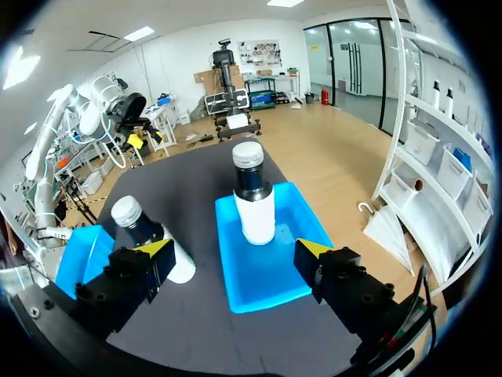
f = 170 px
Q1. is the cap seen at (x=248, y=152) thinner than 0.029 m across
True or false?
A1. False.

